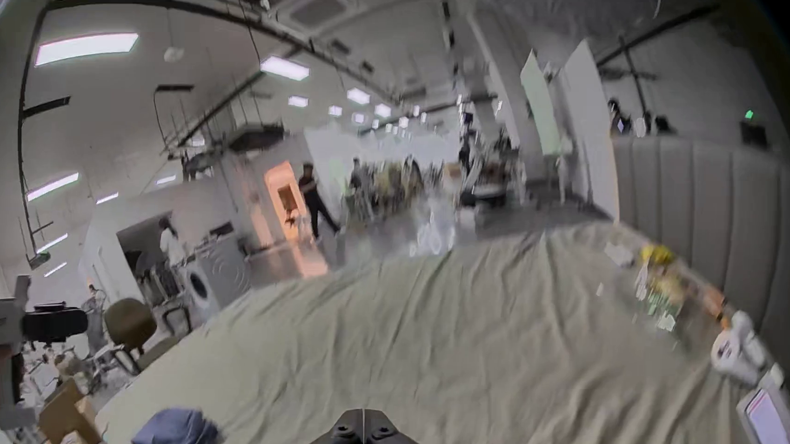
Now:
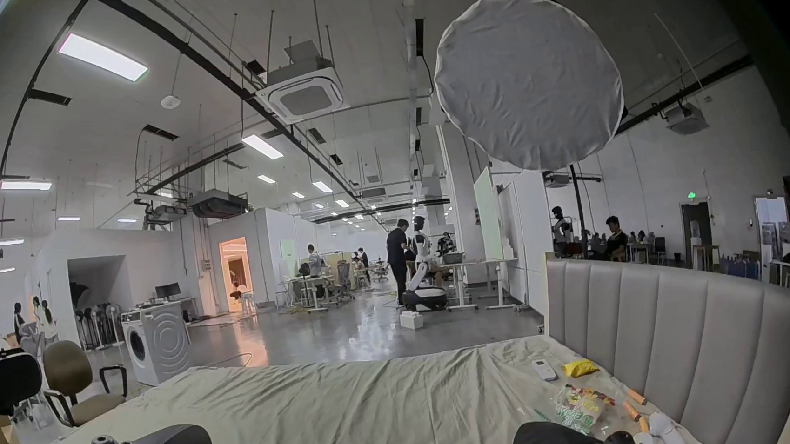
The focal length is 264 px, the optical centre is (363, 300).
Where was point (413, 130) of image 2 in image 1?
[444, 25]
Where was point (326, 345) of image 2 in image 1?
[386, 253]
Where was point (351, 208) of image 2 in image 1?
[393, 115]
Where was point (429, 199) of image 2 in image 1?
[475, 96]
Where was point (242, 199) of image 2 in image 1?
[277, 126]
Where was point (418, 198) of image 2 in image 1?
[463, 94]
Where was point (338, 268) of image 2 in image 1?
[389, 176]
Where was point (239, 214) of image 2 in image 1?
[278, 141]
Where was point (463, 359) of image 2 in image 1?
[531, 243]
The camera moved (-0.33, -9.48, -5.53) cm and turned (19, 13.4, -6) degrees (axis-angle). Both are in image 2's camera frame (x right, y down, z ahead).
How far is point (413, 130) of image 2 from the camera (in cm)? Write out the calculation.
Match in image 1: (444, 25)
Lens distortion: too large to triangulate
Depth by eye: about 618.0 cm
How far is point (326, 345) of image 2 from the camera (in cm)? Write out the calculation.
Match in image 1: (386, 253)
Lens distortion: small
Corrected for the turn = (386, 253) rotated by (-19, -13.4, 6) degrees = (324, 341)
Parallax in y = 341 - 345 = -4 px, too small to triangulate
Depth by eye: about 326.2 cm
